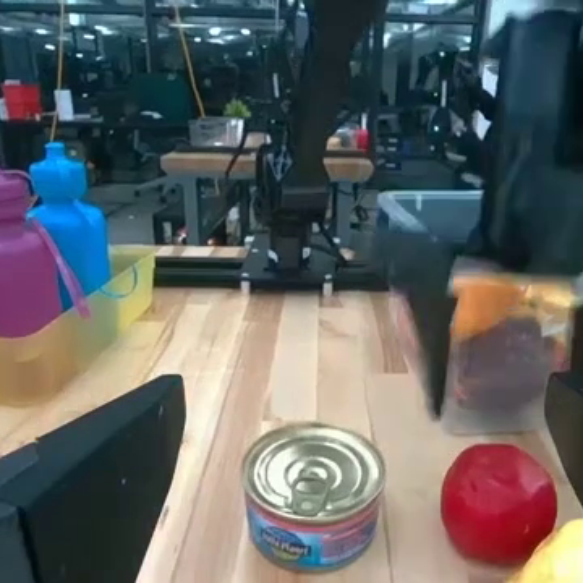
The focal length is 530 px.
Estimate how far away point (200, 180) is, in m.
1.992
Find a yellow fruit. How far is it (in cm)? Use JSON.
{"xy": [580, 557], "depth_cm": 23.0}
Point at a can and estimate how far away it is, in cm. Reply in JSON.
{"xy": [314, 467], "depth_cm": 31.2}
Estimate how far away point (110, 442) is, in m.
0.075
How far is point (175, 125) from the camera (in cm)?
427.8
